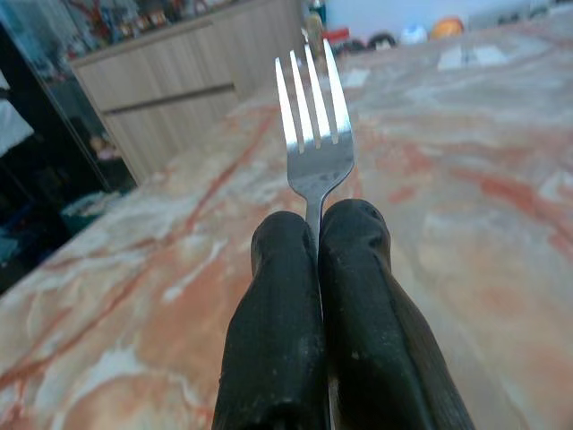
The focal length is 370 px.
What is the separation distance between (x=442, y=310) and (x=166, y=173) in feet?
1.358

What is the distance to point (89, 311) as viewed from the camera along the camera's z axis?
11.55 inches

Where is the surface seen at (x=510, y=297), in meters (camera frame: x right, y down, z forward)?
(0.124, 0.046, 0.202)

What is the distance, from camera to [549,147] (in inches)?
12.33

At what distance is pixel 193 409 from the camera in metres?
0.196

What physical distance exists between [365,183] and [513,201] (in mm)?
124

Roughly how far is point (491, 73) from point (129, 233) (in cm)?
51.3

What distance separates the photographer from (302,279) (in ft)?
0.235

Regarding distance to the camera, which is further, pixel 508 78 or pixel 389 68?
pixel 389 68

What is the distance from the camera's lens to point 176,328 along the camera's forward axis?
0.251 metres

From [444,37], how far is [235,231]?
664 mm

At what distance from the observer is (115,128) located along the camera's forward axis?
119.8cm

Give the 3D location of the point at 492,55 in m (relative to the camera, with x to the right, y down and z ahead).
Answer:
(0.319, -0.251, 0.560)

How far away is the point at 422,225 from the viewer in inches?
10.73

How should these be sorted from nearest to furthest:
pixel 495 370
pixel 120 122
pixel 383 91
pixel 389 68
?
pixel 495 370 < pixel 383 91 < pixel 389 68 < pixel 120 122

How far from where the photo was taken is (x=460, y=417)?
0.053 meters

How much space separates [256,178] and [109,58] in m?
0.881

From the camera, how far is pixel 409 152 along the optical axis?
0.371 meters

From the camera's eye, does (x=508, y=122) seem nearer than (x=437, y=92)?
Yes

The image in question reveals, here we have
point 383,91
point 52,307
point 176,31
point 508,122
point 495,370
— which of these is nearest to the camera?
point 495,370

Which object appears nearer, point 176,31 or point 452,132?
point 452,132

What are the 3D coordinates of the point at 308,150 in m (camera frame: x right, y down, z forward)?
(0.007, -0.023, 0.127)

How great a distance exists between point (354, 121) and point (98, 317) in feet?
1.226
